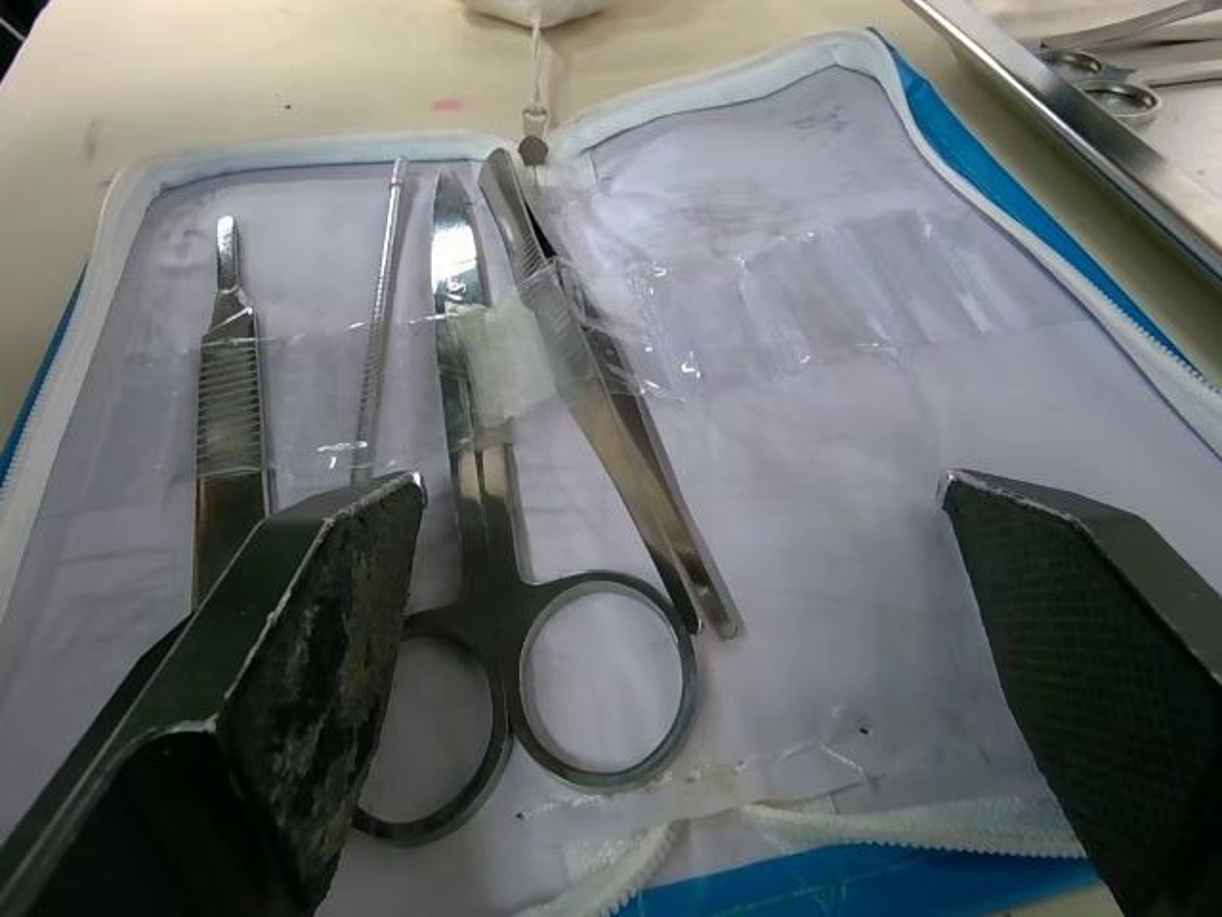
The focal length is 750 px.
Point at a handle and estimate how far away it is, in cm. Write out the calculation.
Position in the image: (558, 593)
Opposite edges: (587, 574), (616, 792)
Apparent span = sqrt((616 - 587)**2 + (792 - 574)**2) = 220 px
Actual span ~ 2.7 cm
Distance from the camera = focal length * actual span / apparent span = 750 * 2.7 / 220 = 9.2 cm
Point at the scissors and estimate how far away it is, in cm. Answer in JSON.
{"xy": [499, 616], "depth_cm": 9.8}
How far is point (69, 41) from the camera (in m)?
0.218
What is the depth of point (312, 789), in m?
0.063
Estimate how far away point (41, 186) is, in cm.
16.4
